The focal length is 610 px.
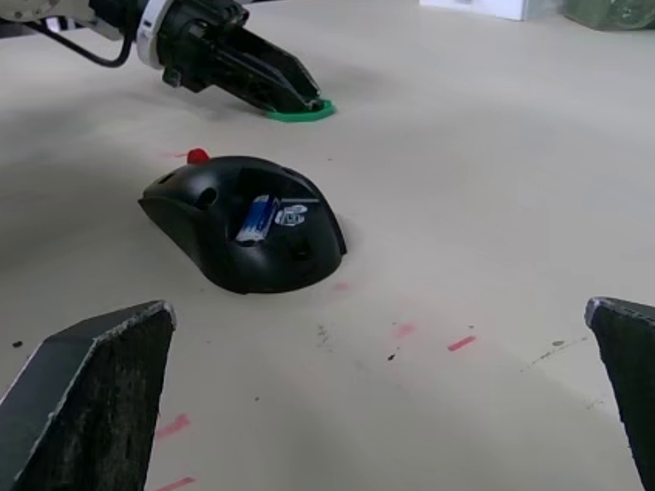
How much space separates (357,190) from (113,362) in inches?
9.42

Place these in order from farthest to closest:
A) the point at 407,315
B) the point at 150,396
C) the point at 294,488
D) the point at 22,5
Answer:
the point at 22,5 > the point at 407,315 > the point at 294,488 > the point at 150,396

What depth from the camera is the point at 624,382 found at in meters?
0.09

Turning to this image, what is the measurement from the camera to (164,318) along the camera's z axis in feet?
0.30

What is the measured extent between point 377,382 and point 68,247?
163mm

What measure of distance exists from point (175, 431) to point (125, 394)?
9.5 centimetres

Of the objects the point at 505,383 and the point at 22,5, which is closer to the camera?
the point at 505,383

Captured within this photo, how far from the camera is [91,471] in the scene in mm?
67

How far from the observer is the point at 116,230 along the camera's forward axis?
281 millimetres

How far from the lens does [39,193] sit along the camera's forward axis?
0.32 m

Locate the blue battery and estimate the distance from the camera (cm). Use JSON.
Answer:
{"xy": [255, 215], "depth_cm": 24.1}

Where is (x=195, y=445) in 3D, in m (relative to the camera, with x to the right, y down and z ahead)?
(-0.037, 0.055, 0.161)

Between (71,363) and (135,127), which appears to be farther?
(135,127)

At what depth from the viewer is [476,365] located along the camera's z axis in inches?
7.37

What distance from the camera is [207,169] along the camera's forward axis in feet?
0.85

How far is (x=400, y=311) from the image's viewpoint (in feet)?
0.71

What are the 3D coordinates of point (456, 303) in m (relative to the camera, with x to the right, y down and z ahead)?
(0.047, 0.021, 0.218)

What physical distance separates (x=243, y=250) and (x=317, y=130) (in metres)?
0.18
